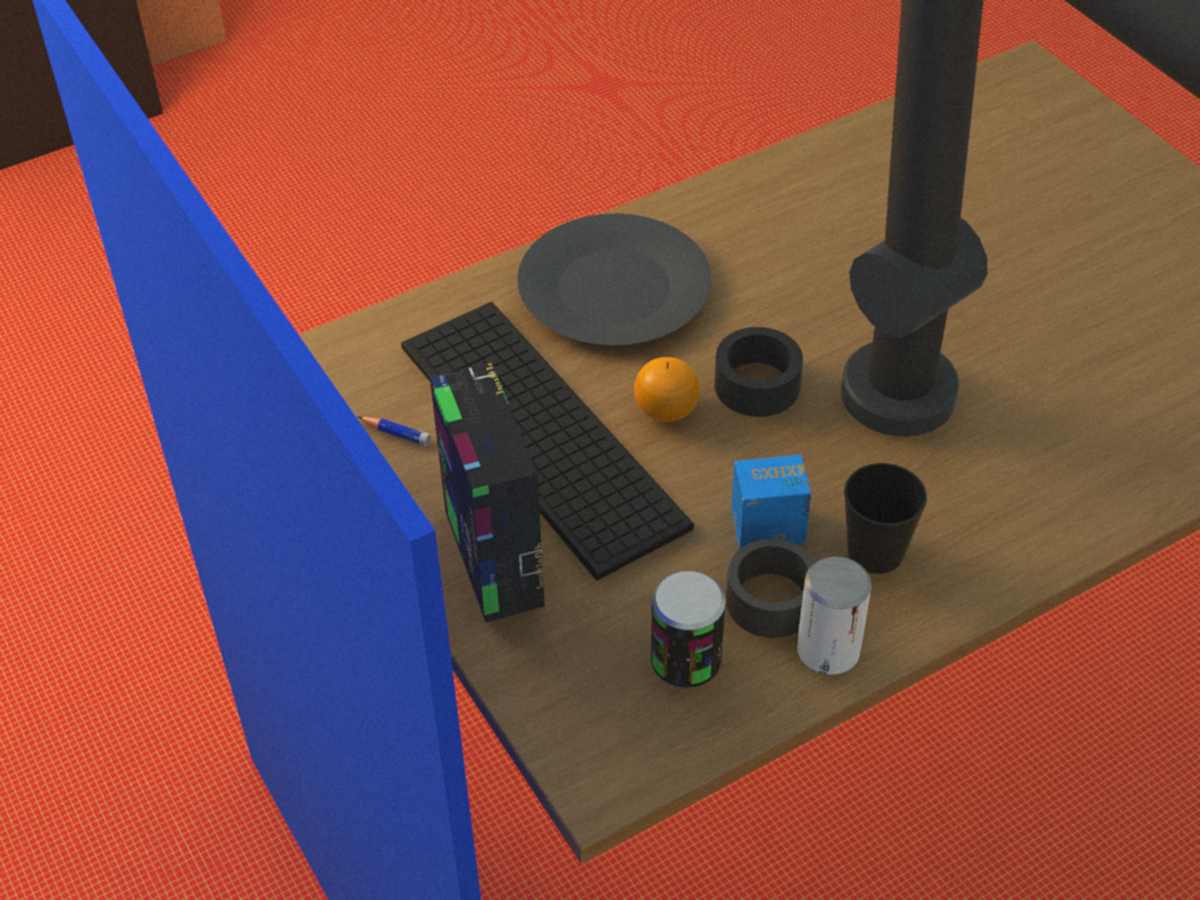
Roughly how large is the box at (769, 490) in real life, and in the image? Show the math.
True size ≈ 8.9 cm
Endpoints: (767, 458), (774, 538)
Size in the image = √((774 − 767)² + (538 − 458)²) = 80 px
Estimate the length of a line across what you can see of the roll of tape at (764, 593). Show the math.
True size ≈ 10.6 cm
Endpoints: (755, 634), (777, 539)
Size in the image = √((777 − 755)² + (634 − 539)²) = 98 px
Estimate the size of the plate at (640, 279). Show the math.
True size ≈ 24.4 cm
Endpoints: (517, 279), (711, 279)
Size in the image = 711 − 517 = 194 px
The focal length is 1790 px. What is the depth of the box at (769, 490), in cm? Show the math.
Depth = focal length × true size ÷ size in the image = 1790 × 8.9 ÷ 80 = 199.1 cm
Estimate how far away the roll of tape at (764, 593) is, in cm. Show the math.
Depth = focal length × true size ÷ size in the image = 1790 × 10.6 ÷ 98 = 193.6 cm
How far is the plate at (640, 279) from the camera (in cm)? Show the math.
Depth = focal length × true size ÷ size in the image = 1790 × 24.4 ÷ 194 = 225.1 cm
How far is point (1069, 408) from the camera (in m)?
2.110
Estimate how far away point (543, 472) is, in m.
2.028
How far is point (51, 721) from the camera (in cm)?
280.9
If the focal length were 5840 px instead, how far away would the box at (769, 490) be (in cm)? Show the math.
Depth = focal length × true size ÷ size in the image = 5840 × 8.9 ÷ 80 = 649.7 cm
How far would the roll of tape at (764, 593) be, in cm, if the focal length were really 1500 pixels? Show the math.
Depth = focal length × true size ÷ size in the image = 1500 × 10.6 ÷ 98 = 162.2 cm
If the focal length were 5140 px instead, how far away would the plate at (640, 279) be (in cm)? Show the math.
Depth = focal length × true size ÷ size in the image = 5140 × 24.4 ÷ 194 = 646.5 cm
